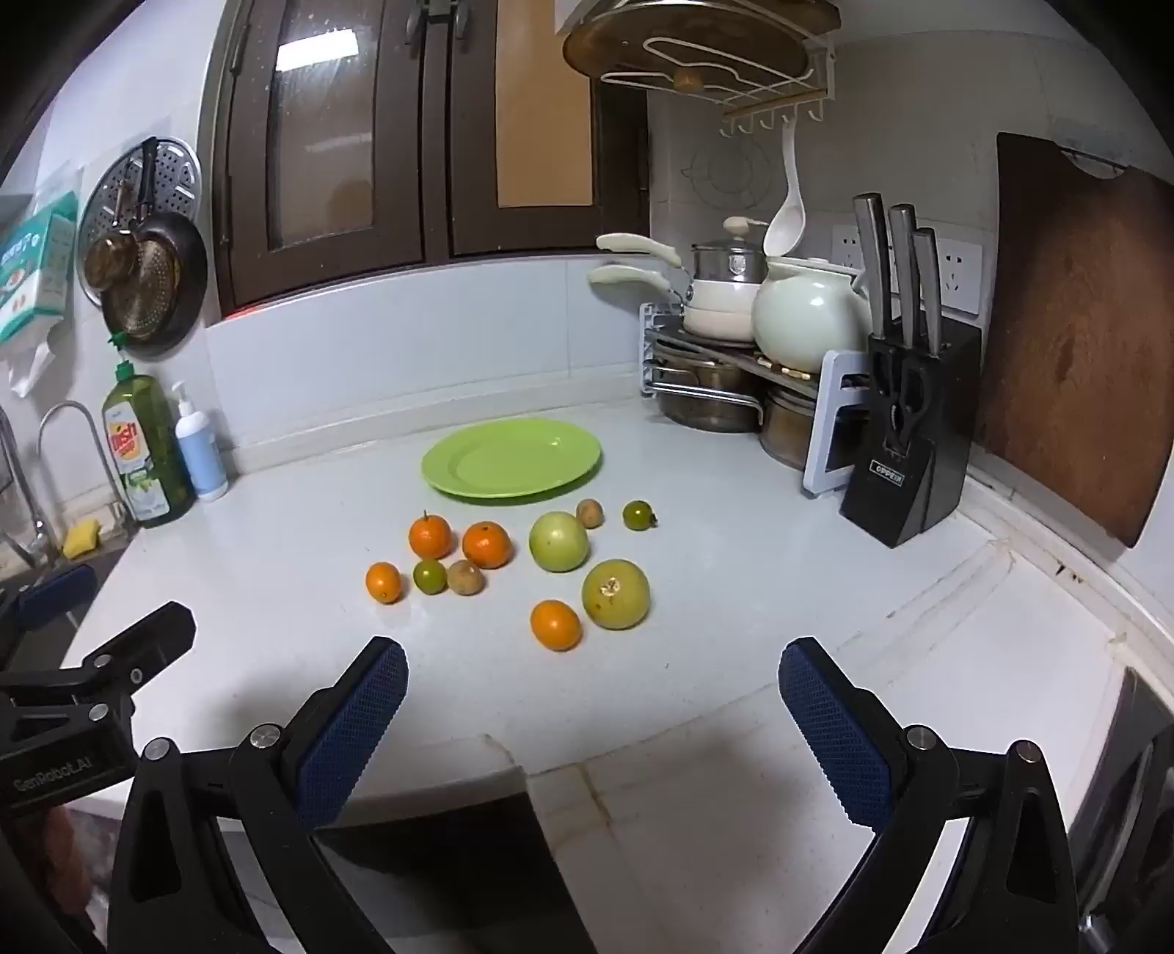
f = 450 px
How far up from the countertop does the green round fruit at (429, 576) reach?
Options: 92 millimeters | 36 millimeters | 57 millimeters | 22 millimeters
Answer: 22 millimeters
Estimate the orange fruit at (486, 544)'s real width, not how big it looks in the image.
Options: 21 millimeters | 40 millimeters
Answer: 40 millimeters
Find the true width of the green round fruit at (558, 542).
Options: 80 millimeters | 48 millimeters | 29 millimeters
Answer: 48 millimeters
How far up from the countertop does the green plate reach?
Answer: 16 millimeters
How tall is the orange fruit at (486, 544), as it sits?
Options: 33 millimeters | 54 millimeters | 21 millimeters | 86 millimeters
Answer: 33 millimeters
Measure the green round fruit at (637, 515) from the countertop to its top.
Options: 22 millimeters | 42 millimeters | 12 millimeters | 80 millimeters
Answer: 22 millimeters
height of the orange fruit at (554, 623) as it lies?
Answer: 29 millimeters
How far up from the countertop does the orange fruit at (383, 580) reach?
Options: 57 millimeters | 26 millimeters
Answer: 26 millimeters
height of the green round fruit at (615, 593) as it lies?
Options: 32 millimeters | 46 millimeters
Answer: 46 millimeters
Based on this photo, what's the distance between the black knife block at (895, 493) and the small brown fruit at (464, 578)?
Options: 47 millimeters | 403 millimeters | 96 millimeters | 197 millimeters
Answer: 403 millimeters
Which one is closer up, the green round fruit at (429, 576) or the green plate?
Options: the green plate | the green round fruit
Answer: the green round fruit
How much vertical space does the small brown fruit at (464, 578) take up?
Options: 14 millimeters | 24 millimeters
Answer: 24 millimeters
